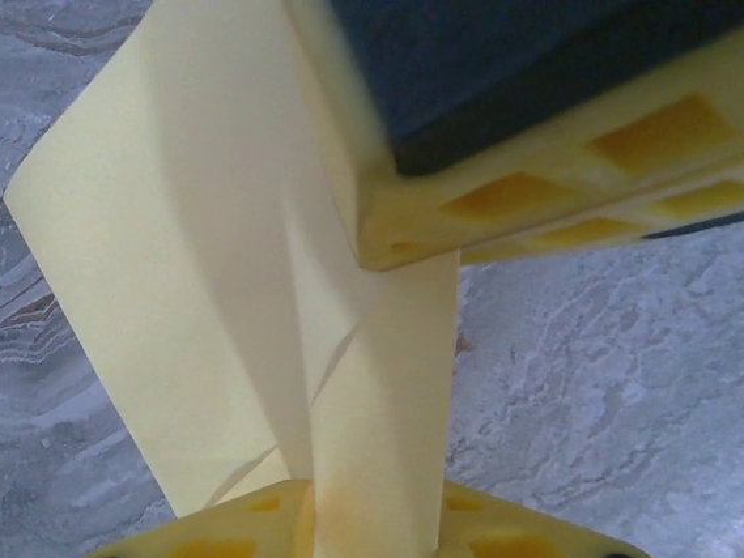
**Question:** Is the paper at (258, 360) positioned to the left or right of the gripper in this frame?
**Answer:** Confirmed: left.

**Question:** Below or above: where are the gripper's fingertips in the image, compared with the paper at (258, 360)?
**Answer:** The gripper's fingertips appear below the paper at (258, 360) in the image.

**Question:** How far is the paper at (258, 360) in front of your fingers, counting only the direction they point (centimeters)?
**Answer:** 3.2 cm.

